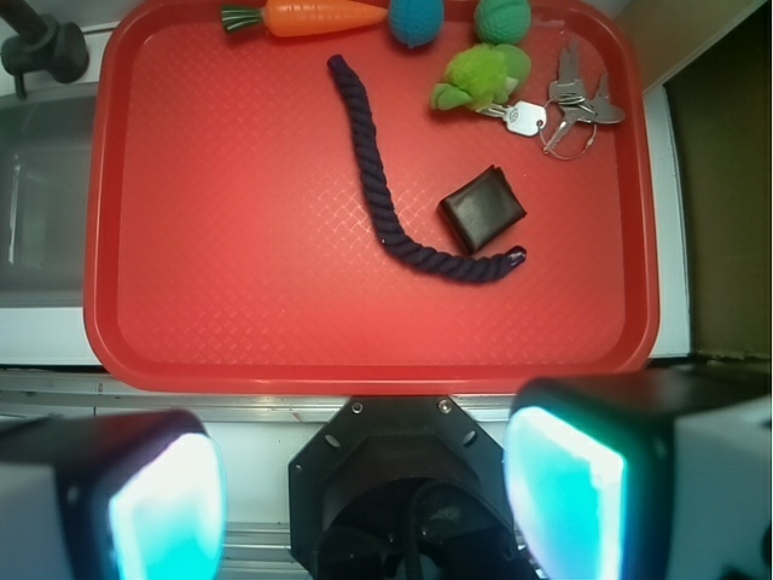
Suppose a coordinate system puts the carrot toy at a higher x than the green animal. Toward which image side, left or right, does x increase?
Left

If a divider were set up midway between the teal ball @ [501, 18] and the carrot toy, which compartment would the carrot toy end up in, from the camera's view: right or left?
Left

